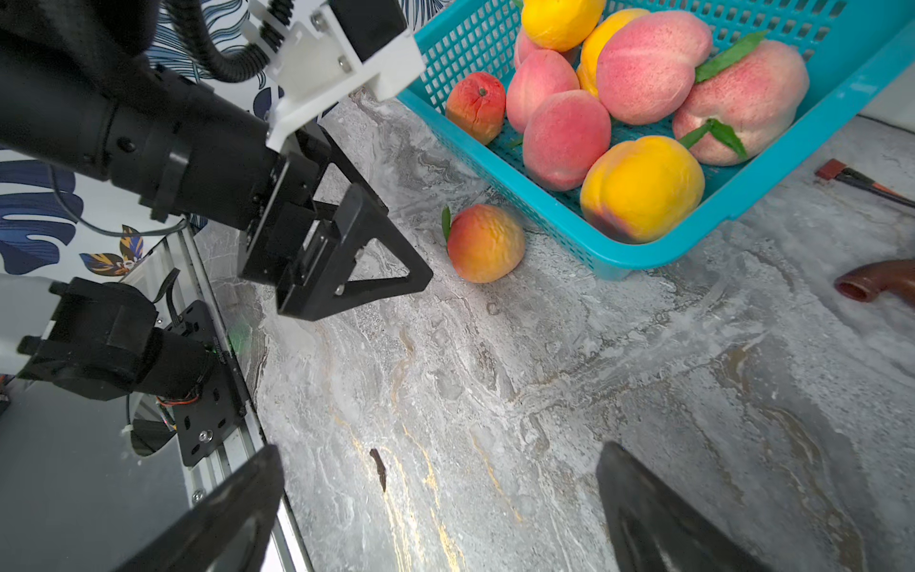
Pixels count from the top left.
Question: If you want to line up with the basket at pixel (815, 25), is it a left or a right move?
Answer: right

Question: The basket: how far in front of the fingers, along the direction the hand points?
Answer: 225 mm

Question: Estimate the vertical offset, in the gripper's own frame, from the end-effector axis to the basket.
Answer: 139 mm up

